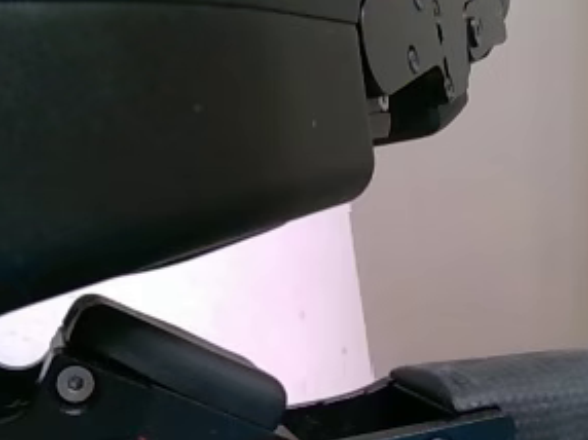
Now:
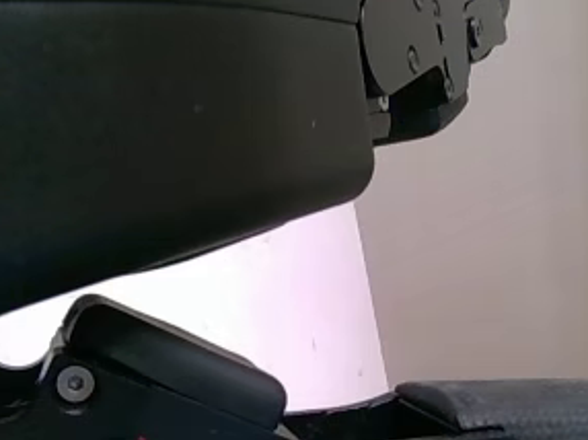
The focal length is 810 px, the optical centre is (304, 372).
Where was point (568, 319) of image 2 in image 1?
[552, 306]
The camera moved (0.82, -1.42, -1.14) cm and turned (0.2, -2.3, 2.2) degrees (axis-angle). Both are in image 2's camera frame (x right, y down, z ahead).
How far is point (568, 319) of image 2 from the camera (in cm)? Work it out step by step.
Same point in image 1: (552, 306)
Lens distortion: small
Corrected for the turn = (552, 306) rotated by (-0.2, 2.3, -2.2) degrees = (585, 298)
Shift in y = 298 - 319 = -21 px
Pixels from centre = 298 - 372 = -74 px
Depth = (focal length * move down - pixels from centre * move ahead) / shift = (810 * (-1.42) - (-74) * (-1.14)) / (-21) = (-1150.2 - 84.36) / (-21) = -1234.56 / (-21) = 58.8 cm
